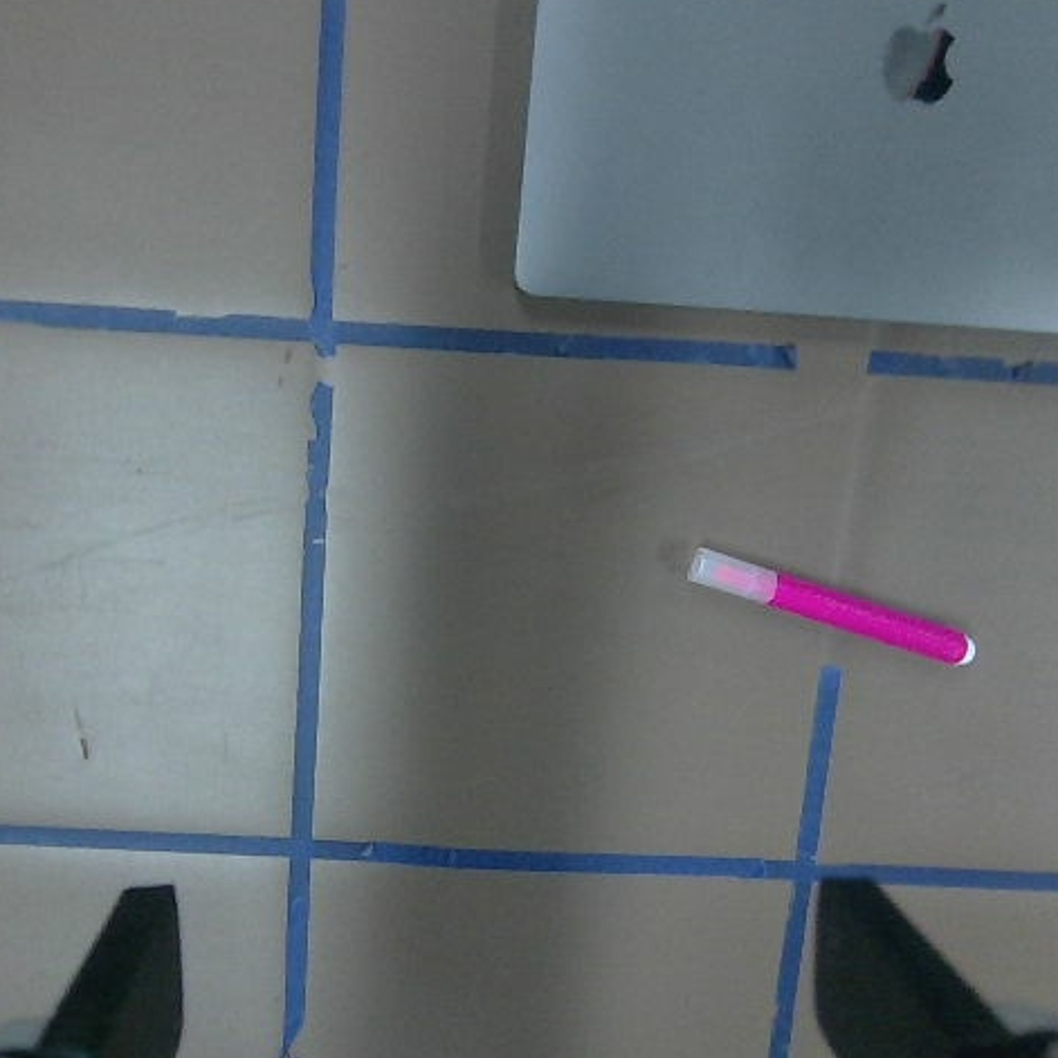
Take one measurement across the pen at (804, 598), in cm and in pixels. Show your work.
True size ≈ 14.0 cm
Edges: (690, 561), (976, 654)
Size in pixels = √((976 − 690)² + (654 − 561)²) = 301 px
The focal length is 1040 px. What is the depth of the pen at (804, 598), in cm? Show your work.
Distance = focal length × true size ÷ size in pixels = 1040 × 14.0 ÷ 301 = 48.4 cm
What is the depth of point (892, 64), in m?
0.42
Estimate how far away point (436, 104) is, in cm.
43.0
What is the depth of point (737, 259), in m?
0.44
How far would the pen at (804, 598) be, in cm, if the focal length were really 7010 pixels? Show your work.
Distance = focal length × true size ÷ size in pixels = 7010 × 14.0 ÷ 301 = 326.0 cm
